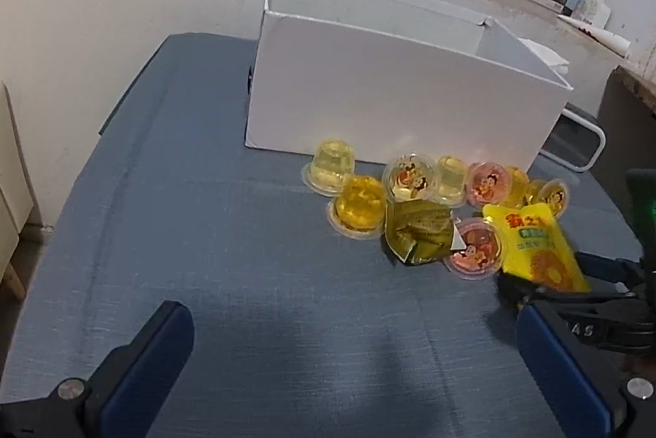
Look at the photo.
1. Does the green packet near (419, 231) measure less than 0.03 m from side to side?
nope
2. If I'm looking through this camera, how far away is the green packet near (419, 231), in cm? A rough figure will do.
approximately 26 cm
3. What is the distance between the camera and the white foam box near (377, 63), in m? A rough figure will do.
approximately 0.28 m
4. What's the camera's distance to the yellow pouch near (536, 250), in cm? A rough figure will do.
approximately 29 cm
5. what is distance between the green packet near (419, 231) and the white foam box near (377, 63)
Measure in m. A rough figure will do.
approximately 0.13 m
